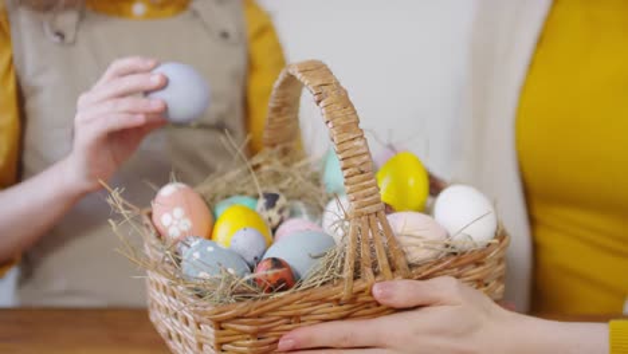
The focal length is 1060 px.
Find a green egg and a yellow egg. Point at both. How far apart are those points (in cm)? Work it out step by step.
Green egg: at (234, 201), depth ~ 92.3 cm
Yellow egg: at (404, 183), depth ~ 88.6 cm
Difference across the image ~ 14.6 cm
Depth difference = 92.3 - 88.6 = 3.7 cm
Total distance = sqrt(difference across the image**2 + depth difference**2) = sqrt(14.6**2 + 3.7**2) = 15.1 cm
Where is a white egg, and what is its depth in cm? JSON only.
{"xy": [466, 216], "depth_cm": 84.6}
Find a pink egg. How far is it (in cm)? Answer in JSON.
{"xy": [181, 213], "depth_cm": 86.7}
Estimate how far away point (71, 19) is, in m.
1.01
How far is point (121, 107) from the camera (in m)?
0.89
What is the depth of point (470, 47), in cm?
115.0
